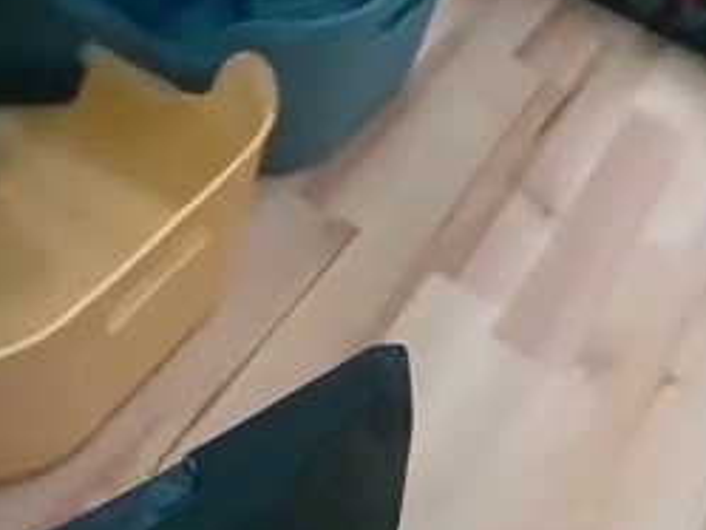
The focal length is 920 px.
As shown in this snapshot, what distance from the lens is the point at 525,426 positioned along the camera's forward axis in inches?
17.22

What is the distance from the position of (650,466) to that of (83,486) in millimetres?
248

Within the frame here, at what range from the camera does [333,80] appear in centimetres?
45.6

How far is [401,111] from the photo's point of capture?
55.5cm

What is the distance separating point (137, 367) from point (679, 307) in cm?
27.6

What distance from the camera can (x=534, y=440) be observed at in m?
0.433

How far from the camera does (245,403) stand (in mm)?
435

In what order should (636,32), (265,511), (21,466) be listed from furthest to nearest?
(636,32)
(21,466)
(265,511)

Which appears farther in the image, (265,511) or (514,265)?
(514,265)

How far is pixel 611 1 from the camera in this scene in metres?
0.640

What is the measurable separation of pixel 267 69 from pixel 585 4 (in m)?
0.343

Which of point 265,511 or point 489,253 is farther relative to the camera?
point 489,253

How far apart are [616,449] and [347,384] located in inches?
14.51

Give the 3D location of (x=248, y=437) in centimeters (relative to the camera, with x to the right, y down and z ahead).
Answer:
(-0.8, 1.5, 8.4)

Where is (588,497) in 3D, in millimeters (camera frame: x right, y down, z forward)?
(108, 108, 417)

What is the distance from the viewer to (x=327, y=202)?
20.00 inches

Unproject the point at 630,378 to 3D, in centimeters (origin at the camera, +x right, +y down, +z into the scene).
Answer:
(14.2, 5.9, 45.8)

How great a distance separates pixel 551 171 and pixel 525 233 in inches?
2.08

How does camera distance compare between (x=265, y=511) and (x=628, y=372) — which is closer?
(x=265, y=511)

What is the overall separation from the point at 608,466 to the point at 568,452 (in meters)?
0.020

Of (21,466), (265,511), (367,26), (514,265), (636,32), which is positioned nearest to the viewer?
(265,511)

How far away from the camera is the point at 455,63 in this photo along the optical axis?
0.587 meters

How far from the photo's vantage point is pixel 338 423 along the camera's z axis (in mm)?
85
